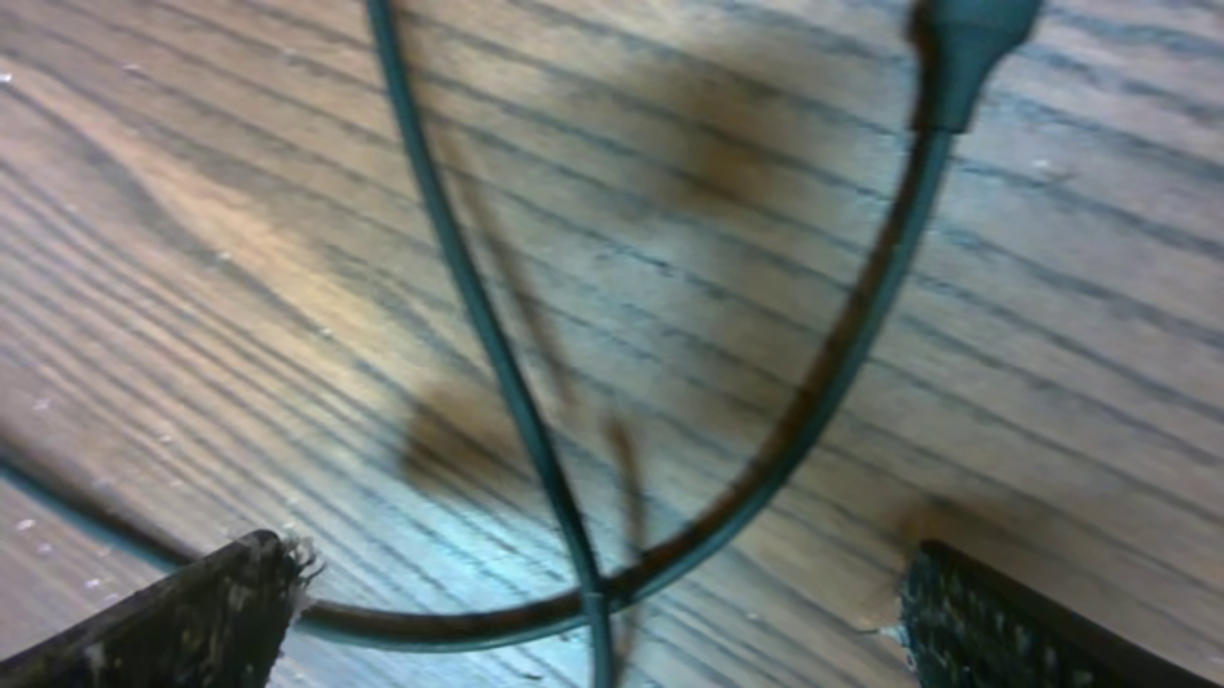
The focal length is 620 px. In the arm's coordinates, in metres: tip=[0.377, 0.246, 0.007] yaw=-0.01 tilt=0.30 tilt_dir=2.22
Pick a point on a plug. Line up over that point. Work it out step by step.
Plug: at (980, 29)
Going straight down, the gripper lands at: (620, 527)
Error right in the image ≈ 0.046 m
Error up in the image ≈ 0.075 m
Image right, in the arm's axes = (cos(yaw), sin(yaw)) = (cos(-0.01), sin(-0.01)) = (1.000, -0.010)
Image up, in the arm's axes = (-sin(yaw), cos(yaw)) = (0.010, 1.000)
Move = error right × image right + error up × image up = 0.046 × (1.000, -0.010) + 0.075 × (0.010, 1.000) = (0.047, 0.075) m
Target = tip + move = (0.377, 0.246) + (0.047, 0.075) = (0.424, 0.321) m
Length of the move = √(0.047² + 0.075²) = 0.089 m
Lined up already (within 0.02 m)? 0.089 ≥ 0.02, so no
